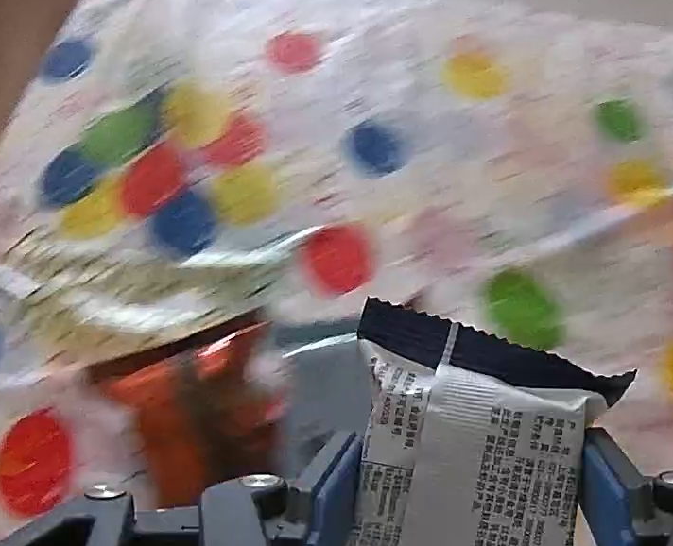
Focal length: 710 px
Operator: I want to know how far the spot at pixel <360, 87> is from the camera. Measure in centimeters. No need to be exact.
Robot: 47cm
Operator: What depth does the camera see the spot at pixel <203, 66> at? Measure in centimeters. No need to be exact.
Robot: 47cm
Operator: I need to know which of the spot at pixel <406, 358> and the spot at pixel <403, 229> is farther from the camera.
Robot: the spot at pixel <403, 229>
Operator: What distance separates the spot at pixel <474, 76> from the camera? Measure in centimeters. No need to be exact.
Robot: 48cm
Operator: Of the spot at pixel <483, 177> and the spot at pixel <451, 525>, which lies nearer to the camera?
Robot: the spot at pixel <451, 525>
